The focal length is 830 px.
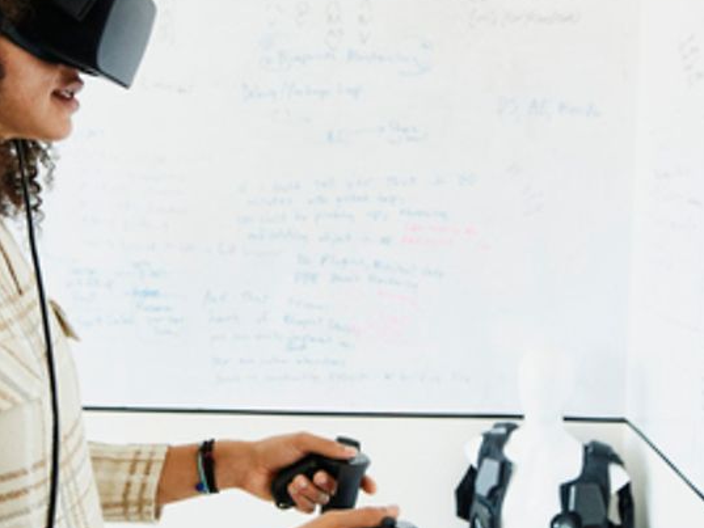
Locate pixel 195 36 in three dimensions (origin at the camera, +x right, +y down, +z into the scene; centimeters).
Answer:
(-47, -72, 272)

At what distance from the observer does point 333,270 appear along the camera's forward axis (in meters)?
2.70

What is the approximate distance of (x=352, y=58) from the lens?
2.64 meters

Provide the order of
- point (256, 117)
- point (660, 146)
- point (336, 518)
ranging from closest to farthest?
point (336, 518), point (660, 146), point (256, 117)

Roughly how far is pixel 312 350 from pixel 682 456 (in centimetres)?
120

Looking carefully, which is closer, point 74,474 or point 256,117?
point 74,474

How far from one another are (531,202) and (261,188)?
0.86 meters

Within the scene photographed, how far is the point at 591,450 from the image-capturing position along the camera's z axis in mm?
2336

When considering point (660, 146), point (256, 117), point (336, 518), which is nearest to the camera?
point (336, 518)

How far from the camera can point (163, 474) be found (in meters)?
1.20

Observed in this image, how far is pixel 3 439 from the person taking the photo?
2.76ft

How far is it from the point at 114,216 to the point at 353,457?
6.21 ft

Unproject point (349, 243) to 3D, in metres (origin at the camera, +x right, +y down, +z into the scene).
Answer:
(0.01, -0.07, 2.68)

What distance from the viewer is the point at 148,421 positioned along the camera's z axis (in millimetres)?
2839

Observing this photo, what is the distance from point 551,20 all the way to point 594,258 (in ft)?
2.50

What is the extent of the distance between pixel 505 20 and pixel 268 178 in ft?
2.95

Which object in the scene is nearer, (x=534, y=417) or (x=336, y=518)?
(x=336, y=518)

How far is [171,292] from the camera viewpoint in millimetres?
2794

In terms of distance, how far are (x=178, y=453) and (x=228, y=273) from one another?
1559mm

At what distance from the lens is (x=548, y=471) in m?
2.30

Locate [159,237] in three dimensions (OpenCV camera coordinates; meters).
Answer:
(-0.60, -0.08, 2.79)

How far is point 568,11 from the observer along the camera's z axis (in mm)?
2542

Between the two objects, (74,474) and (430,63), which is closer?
(74,474)
